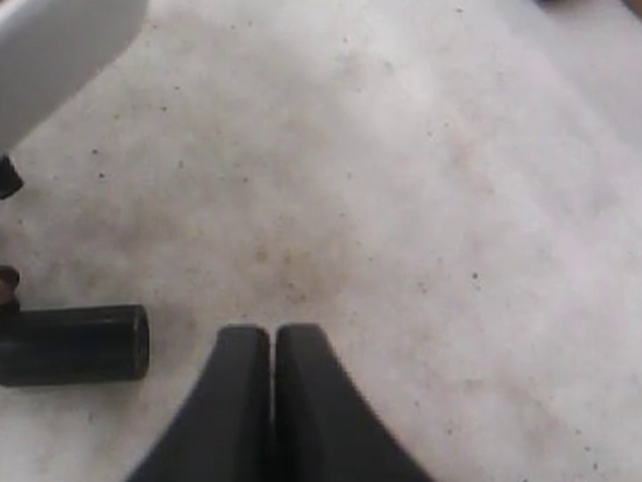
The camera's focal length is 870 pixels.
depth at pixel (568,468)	0.216 m.
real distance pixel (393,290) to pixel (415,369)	0.020 m.
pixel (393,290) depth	0.226 m.
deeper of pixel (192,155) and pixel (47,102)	Pixel (192,155).
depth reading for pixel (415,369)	0.222 m.
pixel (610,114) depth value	0.239 m.
